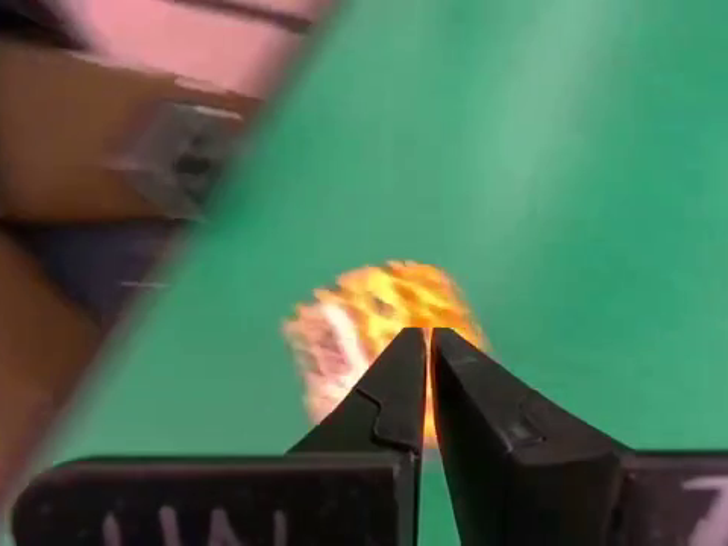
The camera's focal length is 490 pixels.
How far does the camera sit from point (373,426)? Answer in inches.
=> Point (373,426) sits about 2.6 inches away.
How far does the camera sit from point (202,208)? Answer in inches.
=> Point (202,208) sits about 9.8 inches away.
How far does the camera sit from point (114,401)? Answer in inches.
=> Point (114,401) sits about 8.5 inches away.
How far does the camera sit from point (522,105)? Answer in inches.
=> Point (522,105) sits about 10.1 inches away.
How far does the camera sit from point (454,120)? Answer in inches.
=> Point (454,120) sits about 10.1 inches away.
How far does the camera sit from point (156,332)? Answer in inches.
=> Point (156,332) sits about 8.9 inches away.
